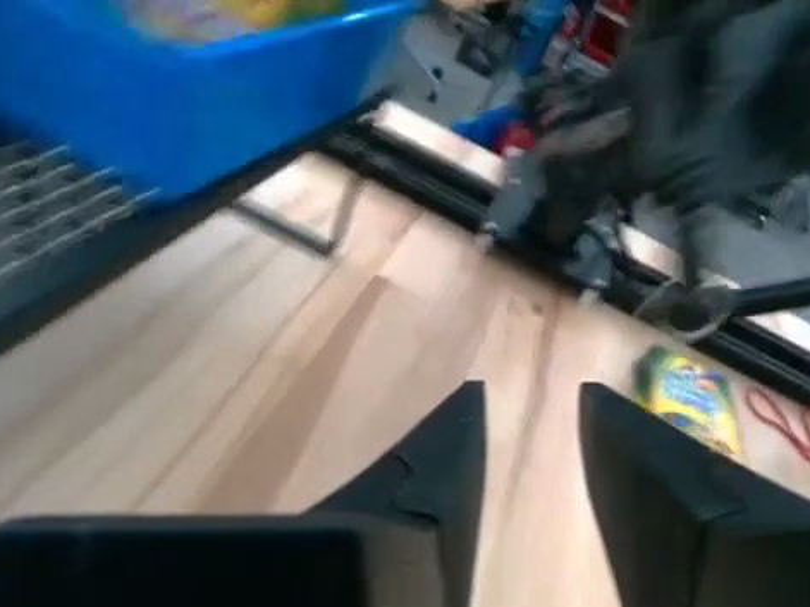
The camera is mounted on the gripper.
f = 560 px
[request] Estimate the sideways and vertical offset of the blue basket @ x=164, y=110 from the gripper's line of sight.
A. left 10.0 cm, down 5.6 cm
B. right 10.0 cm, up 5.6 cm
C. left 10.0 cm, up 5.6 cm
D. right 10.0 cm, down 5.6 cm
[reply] C.
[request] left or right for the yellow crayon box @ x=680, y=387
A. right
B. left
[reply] A.
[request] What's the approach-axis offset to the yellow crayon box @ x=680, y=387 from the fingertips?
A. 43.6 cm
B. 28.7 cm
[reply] B.
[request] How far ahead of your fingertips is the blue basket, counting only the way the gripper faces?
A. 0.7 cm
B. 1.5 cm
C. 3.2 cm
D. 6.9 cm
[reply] D.
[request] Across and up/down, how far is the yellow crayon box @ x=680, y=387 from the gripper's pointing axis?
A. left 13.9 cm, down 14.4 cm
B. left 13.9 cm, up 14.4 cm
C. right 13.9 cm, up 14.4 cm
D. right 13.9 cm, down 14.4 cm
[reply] D.
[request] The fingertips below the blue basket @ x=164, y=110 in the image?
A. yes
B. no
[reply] A.
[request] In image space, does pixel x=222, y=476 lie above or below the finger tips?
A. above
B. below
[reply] B.
